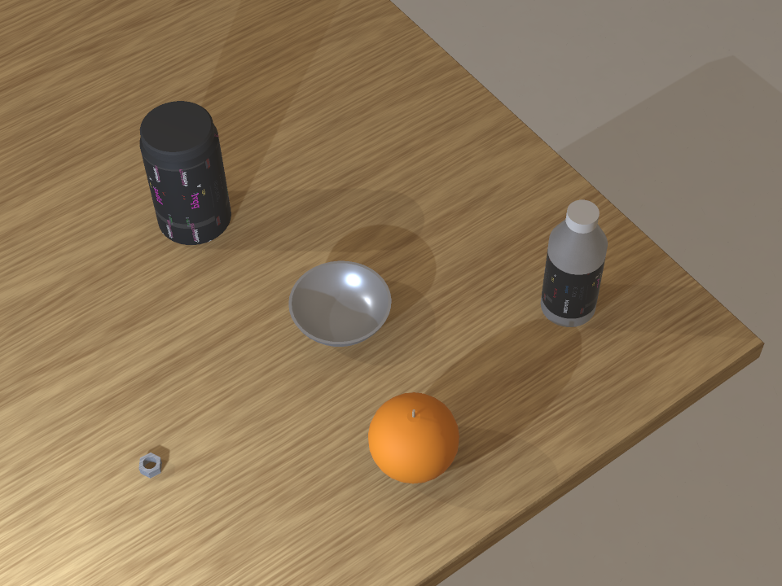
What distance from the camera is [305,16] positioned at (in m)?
1.64

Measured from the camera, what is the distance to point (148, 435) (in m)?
1.30

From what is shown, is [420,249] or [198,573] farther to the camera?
[420,249]

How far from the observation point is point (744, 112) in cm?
241.3

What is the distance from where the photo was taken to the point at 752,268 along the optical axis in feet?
7.26

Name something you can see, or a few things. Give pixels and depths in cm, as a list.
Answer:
- nut (147, 460): 128.3 cm
- bowl (340, 303): 138.9 cm

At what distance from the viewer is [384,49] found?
1.61m

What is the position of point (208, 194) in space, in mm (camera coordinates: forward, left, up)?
(1380, 185, 99)

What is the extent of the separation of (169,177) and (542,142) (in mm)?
429

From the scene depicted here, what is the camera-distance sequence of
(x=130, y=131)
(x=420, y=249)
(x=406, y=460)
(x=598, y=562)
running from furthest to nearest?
(x=598, y=562) > (x=130, y=131) > (x=420, y=249) > (x=406, y=460)

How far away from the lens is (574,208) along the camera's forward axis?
4.172 feet

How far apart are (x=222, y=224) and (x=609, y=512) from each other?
2.680 feet

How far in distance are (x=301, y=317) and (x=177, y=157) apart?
7.87 inches

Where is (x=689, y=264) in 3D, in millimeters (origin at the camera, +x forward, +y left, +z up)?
(2218, -486, 47)

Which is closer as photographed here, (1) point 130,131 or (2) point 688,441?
(1) point 130,131

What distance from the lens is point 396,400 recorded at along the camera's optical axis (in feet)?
4.08

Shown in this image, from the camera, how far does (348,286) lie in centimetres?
139.4

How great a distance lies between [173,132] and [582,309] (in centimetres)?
43.9
